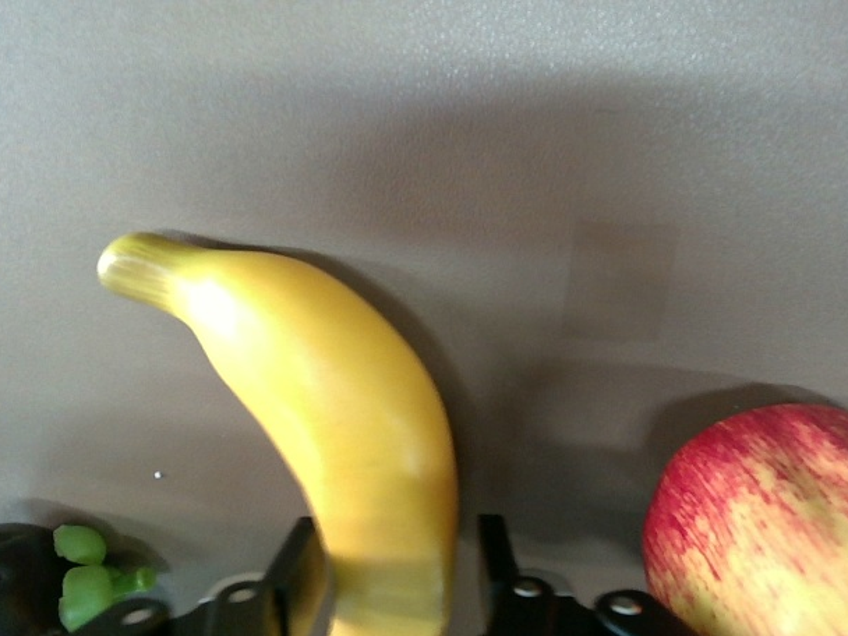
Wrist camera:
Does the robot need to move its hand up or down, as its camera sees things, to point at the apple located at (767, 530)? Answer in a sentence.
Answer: The gripper should go up.
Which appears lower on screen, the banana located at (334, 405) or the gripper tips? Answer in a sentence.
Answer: The gripper tips are lower in the image.
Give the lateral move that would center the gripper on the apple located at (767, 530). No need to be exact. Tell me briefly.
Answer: 73mm right, more or less.
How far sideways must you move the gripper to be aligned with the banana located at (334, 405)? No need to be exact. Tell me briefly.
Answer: Just about 12mm left.
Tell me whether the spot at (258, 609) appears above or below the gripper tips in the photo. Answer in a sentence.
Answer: In the photo, the spot at (258, 609) is below the gripper tips.
